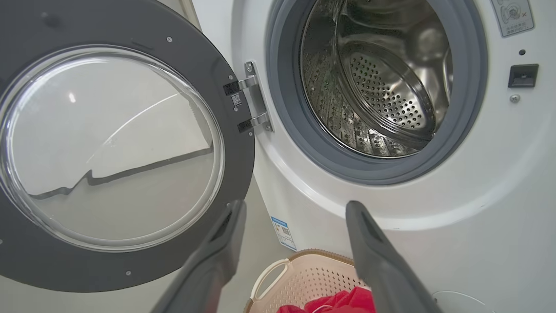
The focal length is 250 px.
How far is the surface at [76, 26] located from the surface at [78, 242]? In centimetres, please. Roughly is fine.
32 cm.

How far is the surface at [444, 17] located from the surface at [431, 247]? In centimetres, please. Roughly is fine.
30 cm.

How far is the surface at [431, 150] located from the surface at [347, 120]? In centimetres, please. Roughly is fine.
36 cm.

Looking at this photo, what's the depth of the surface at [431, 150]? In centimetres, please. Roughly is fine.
31 cm.

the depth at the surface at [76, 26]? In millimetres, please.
346 mm.

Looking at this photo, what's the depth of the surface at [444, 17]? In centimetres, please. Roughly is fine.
24 cm.

